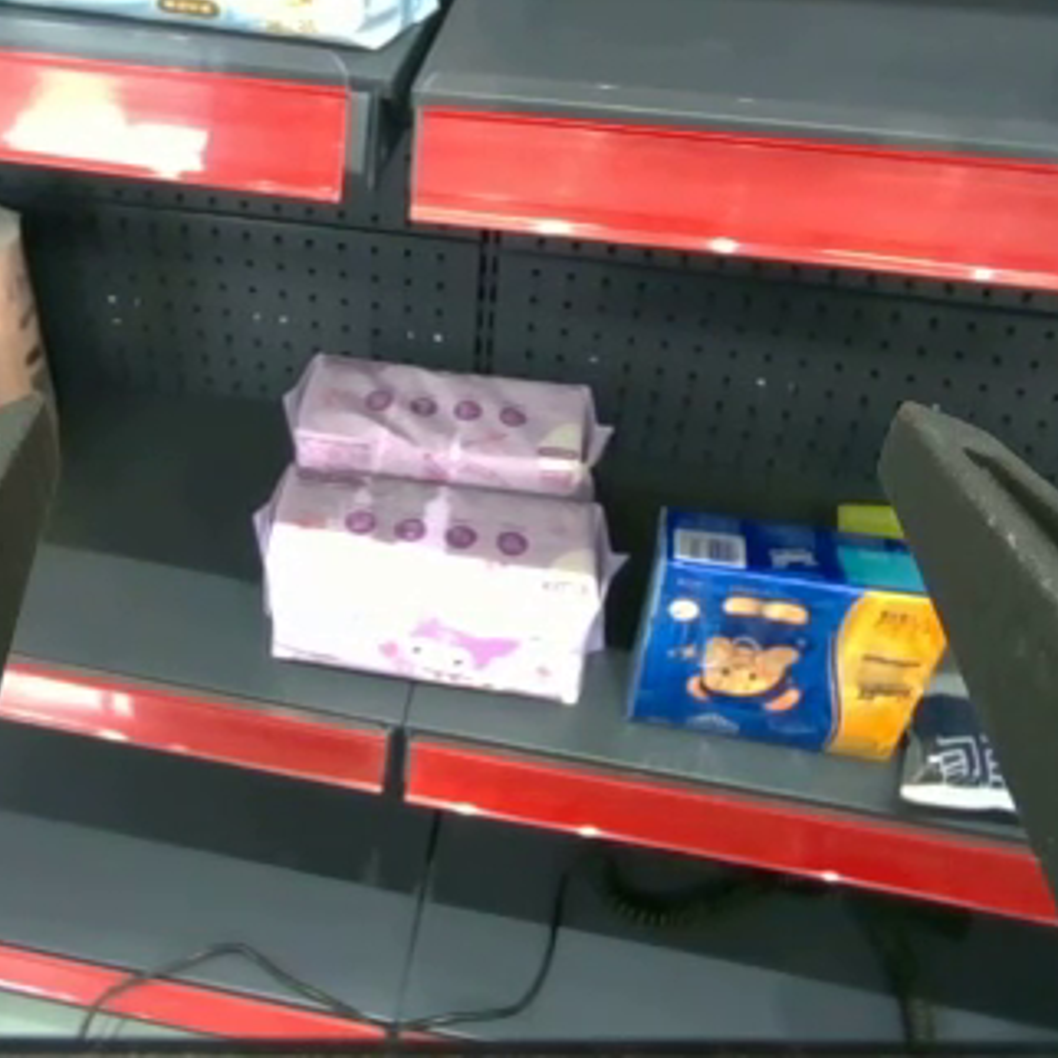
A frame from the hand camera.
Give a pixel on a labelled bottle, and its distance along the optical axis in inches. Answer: I can't see the labelled bottle here.
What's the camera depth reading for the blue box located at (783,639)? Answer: 23.9 inches.
